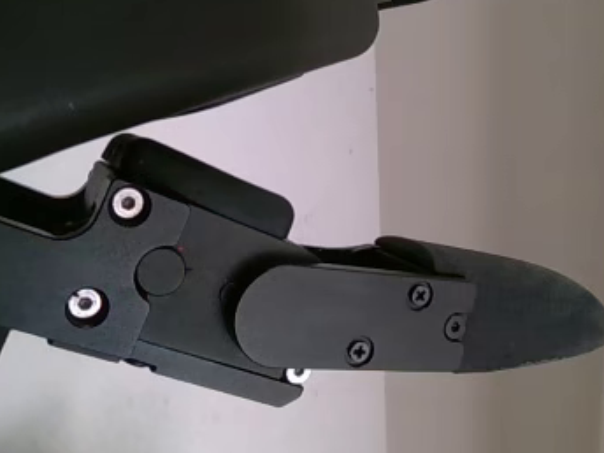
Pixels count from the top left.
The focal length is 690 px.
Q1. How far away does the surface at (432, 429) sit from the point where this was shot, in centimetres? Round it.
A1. Depth: 56 cm.

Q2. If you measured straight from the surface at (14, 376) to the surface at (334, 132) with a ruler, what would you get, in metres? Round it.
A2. ~0.27 m

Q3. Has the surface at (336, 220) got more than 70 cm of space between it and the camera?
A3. no

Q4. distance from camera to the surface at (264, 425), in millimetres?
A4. Estimated at 378 mm.

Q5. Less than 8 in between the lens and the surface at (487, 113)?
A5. no

